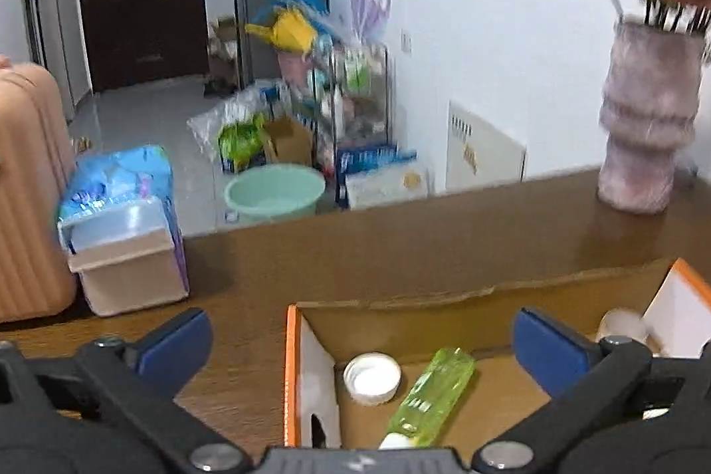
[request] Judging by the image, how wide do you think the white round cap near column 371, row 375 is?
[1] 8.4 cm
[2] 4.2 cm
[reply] 2
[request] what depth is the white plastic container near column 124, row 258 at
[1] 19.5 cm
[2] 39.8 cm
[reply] 2
